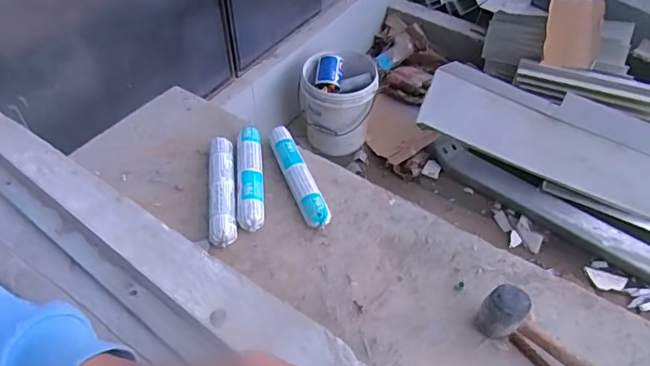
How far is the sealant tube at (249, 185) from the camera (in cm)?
100.4
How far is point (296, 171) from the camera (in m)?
0.979
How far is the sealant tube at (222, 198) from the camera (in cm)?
96.7
